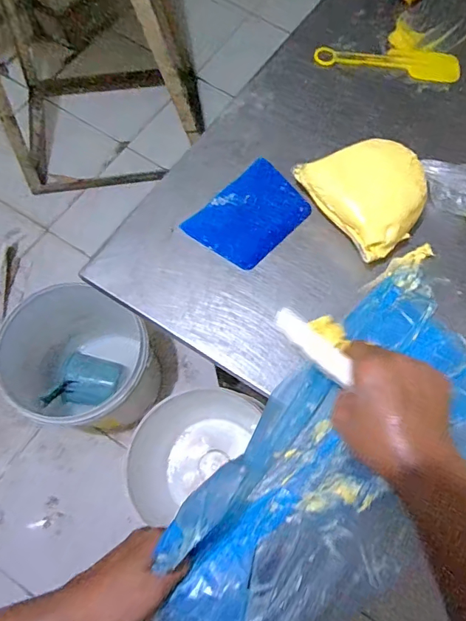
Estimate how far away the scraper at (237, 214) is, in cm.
49.1
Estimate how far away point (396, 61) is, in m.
0.584
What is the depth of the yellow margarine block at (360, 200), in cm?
47.9
